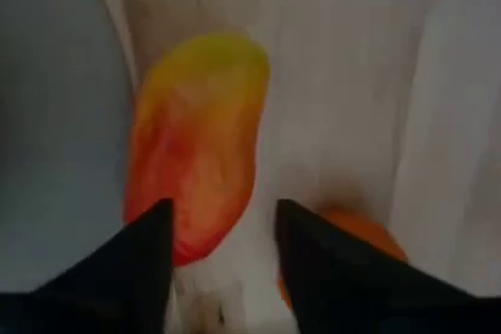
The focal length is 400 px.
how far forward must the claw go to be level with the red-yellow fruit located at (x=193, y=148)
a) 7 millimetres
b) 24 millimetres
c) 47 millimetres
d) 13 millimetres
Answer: c)
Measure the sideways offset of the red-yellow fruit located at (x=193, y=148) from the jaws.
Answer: left 11 millimetres
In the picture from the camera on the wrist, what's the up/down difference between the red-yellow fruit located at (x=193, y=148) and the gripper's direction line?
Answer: up 5 millimetres
